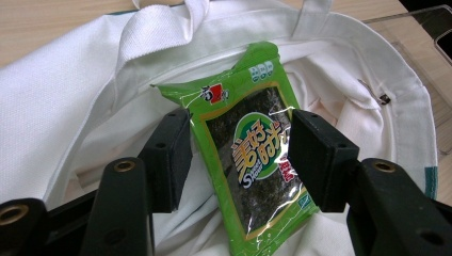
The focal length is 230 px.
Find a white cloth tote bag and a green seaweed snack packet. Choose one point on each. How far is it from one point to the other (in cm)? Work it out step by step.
White cloth tote bag: at (66, 91), depth ≈ 13.5 cm
Green seaweed snack packet: at (240, 104), depth ≈ 17.0 cm
Gap in the image plane ≈ 10.4 cm
Depth gap = 17.0 - 13.5 = 3.5 cm
Total distance = √(gap in the image plane² + depth gap²) = √(10.4² + 3.5²) = 11.0 cm
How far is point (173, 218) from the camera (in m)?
0.16
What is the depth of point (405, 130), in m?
0.20
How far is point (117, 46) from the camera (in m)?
0.15
